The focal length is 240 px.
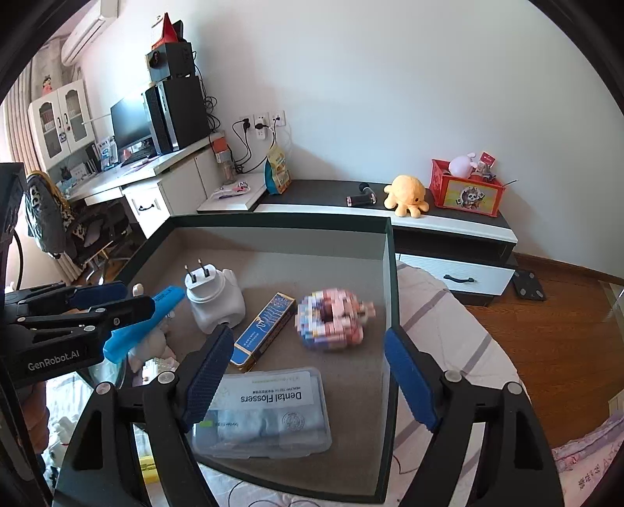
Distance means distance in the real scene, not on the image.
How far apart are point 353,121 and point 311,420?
1.166 m

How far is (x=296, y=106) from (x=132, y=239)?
181.0 centimetres

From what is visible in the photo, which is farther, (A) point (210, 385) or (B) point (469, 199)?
(B) point (469, 199)

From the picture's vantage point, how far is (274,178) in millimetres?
1070

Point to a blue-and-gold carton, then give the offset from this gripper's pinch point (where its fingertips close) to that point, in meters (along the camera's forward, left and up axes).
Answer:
[261, 332], offset (0.060, 0.038, -0.016)

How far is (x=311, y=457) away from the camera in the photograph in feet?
0.411

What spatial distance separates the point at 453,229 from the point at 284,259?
812mm

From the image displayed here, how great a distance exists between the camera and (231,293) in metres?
0.202

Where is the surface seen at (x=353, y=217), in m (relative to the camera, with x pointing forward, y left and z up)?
(0.235, -0.047, 0.050)

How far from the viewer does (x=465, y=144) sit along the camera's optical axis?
0.864 meters

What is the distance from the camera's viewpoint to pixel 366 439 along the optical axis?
130mm

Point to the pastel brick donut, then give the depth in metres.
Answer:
[332,324], 0.178 metres

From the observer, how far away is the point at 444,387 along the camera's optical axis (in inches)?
2.61

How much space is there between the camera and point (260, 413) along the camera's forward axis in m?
0.125

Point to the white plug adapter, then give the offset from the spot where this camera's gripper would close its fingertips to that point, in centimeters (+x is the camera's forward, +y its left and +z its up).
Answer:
(215, 296), offset (5.8, 7.7, 1.2)

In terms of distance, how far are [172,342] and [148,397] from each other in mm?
168

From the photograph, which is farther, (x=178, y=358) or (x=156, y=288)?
(x=156, y=288)

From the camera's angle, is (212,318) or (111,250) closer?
(212,318)

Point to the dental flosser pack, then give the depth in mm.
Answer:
(265, 413), 125 mm

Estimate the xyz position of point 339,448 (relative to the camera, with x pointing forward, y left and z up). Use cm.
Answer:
(12.8, -2.2, -12.3)

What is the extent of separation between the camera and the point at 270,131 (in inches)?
42.39
